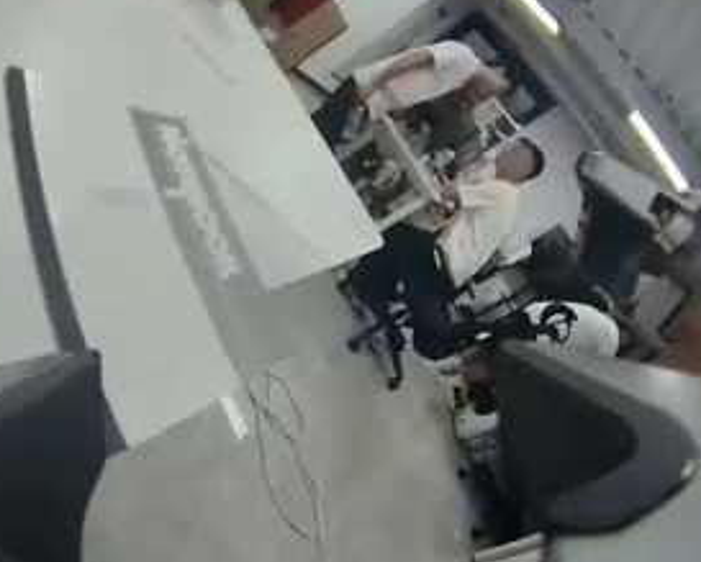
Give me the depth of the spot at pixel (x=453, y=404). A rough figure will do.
about 296 centimeters
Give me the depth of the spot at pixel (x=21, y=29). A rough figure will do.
about 15 centimeters
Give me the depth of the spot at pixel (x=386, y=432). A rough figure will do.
about 200 centimeters
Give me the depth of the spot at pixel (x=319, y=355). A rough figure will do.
about 179 centimeters
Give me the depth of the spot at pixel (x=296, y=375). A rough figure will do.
about 157 centimeters
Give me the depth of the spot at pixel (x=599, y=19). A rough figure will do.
about 275 centimeters
